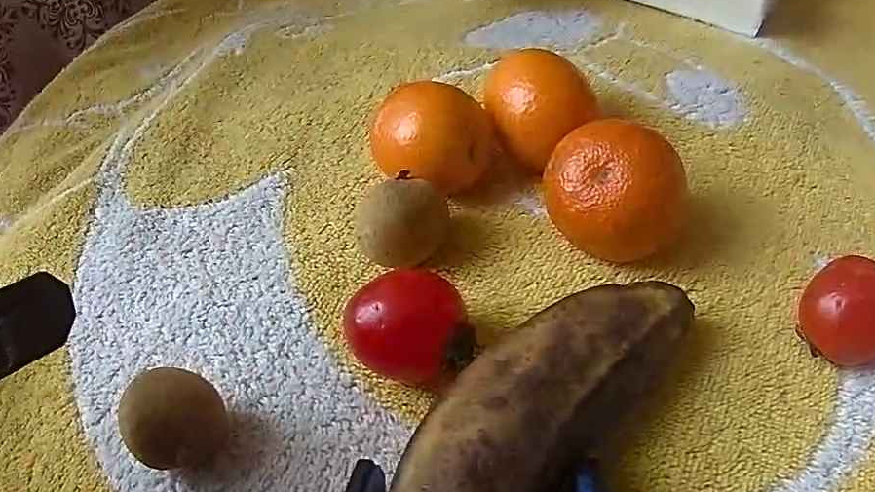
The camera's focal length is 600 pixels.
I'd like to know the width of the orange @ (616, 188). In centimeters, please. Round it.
4
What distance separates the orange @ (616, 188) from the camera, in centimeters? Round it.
15
